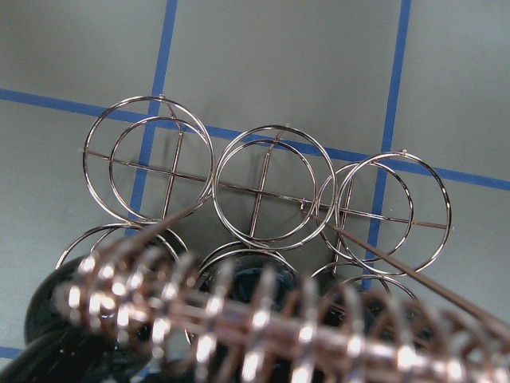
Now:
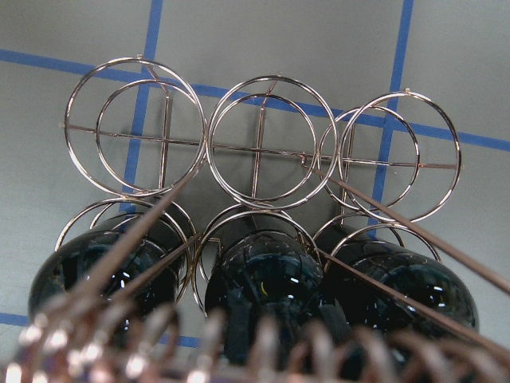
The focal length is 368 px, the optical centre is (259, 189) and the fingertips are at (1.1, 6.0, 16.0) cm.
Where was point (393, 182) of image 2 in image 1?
[387, 233]
